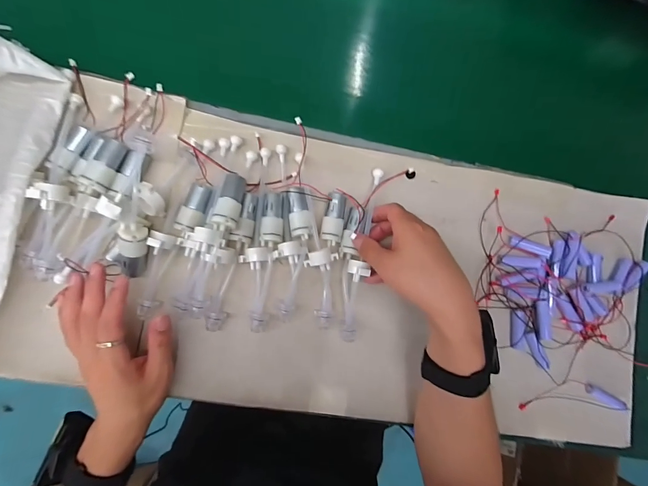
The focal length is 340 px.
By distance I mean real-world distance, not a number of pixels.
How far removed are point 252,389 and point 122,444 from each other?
0.444ft

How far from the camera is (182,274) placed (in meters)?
0.39

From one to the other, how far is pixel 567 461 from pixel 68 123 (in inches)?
43.40

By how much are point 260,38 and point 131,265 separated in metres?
0.46

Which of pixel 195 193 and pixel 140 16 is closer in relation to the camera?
pixel 195 193

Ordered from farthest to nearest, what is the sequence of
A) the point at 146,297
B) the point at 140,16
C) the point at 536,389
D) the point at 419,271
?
1. the point at 140,16
2. the point at 536,389
3. the point at 146,297
4. the point at 419,271

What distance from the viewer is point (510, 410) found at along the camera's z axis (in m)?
0.44

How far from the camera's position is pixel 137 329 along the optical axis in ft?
1.25

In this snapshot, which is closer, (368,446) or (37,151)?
(37,151)

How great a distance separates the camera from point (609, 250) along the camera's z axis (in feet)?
1.53

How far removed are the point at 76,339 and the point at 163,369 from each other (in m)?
0.08

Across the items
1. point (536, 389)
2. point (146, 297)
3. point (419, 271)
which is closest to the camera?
point (419, 271)

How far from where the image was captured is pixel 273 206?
39.7cm

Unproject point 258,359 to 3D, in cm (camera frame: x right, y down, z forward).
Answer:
(-7.8, 14.0, 40.3)

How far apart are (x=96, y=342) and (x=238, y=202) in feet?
0.62

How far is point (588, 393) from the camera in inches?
17.48

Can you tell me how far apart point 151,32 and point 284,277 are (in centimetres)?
41.9

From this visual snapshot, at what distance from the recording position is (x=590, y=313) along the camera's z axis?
44.6 centimetres

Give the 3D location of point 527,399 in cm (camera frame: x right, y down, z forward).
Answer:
(25.9, 20.0, 43.0)

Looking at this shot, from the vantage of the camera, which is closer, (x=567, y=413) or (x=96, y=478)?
(x=96, y=478)

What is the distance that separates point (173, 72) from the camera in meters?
0.54

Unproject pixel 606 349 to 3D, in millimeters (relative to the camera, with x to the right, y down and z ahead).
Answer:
(373, 140, 446)

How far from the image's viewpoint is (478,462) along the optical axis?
35.3 centimetres
